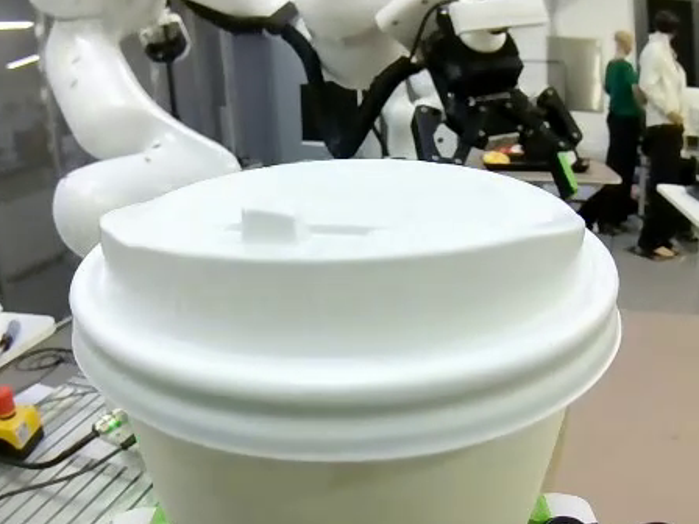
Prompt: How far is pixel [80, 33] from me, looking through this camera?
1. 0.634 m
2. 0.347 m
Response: 1. 0.634 m

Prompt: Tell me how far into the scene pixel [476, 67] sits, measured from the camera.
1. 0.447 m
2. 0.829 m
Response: 1. 0.447 m

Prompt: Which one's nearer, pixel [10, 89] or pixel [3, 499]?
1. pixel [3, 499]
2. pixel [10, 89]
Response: 1. pixel [3, 499]

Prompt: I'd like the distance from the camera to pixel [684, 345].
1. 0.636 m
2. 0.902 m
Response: 1. 0.636 m

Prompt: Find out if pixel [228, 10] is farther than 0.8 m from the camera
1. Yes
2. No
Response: 2. No

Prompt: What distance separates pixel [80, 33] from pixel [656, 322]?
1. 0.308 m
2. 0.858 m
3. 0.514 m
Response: 2. 0.858 m

